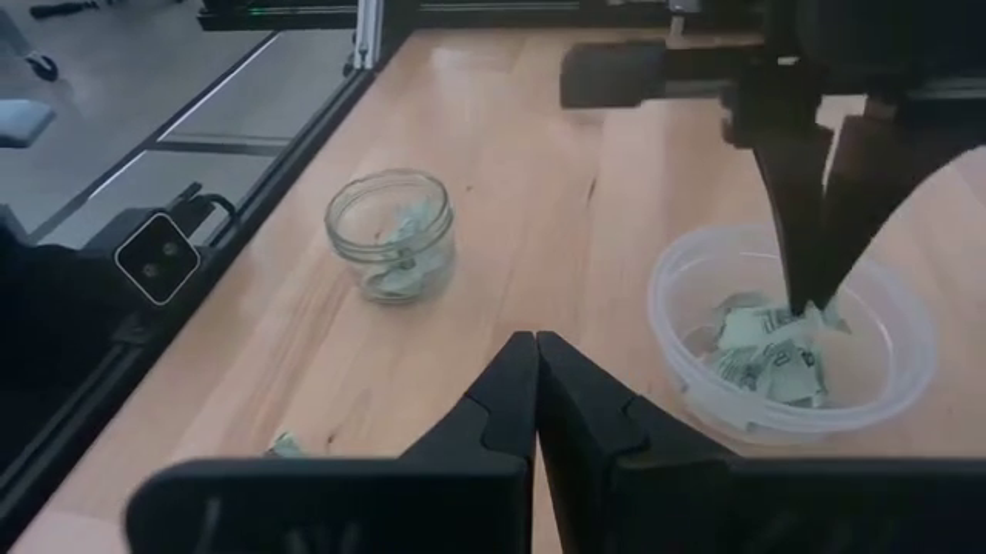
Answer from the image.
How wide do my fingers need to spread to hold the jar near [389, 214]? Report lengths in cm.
6.4 cm
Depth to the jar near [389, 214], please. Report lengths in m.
0.299 m
